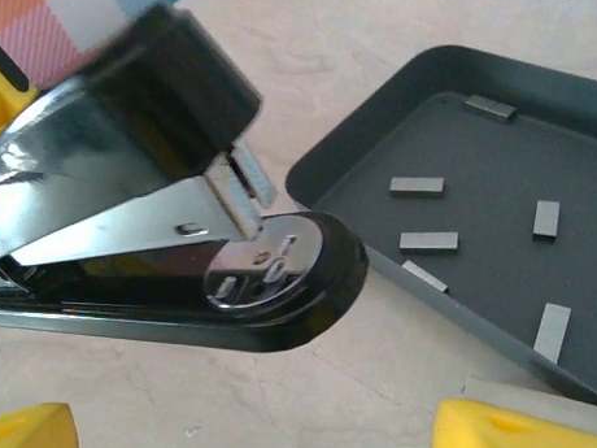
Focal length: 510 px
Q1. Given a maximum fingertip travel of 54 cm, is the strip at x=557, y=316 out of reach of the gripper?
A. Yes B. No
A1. B. No

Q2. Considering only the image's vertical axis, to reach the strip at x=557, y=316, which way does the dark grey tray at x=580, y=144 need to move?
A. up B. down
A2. B. down

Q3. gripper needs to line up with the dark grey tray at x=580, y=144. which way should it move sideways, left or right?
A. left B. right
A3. B. right

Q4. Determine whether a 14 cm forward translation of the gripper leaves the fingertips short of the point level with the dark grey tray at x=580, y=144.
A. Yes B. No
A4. A. Yes

